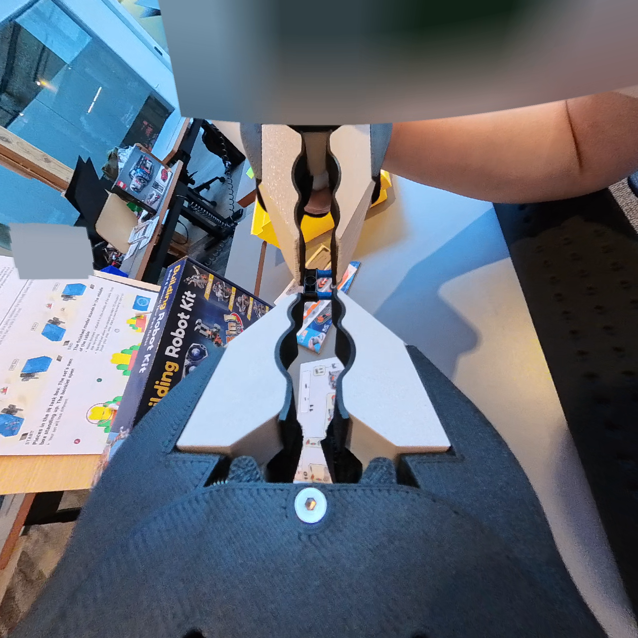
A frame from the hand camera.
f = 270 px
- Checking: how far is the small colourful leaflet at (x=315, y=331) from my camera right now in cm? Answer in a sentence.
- In camera coordinates, the small colourful leaflet at (x=315, y=331) has a depth of 49.3 centimetres.
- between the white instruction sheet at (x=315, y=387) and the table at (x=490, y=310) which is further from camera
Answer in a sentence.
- Comparing the table at (x=490, y=310) and the white instruction sheet at (x=315, y=387), the more distant object is the white instruction sheet.
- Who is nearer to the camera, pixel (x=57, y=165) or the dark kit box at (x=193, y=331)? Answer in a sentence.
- Between pixel (x=57, y=165) and the dark kit box at (x=193, y=331), the one closer to the camera is the dark kit box at (x=193, y=331).
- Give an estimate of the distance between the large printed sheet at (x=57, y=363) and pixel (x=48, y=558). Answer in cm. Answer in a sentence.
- The real-world distance between the large printed sheet at (x=57, y=363) and pixel (x=48, y=558) is approximately 360.4 centimetres.
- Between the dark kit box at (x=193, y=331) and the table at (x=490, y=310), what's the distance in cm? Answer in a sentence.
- Between the dark kit box at (x=193, y=331) and the table at (x=490, y=310), the distance is 41.0 centimetres.
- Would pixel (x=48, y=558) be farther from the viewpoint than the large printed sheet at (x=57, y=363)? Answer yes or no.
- Yes.
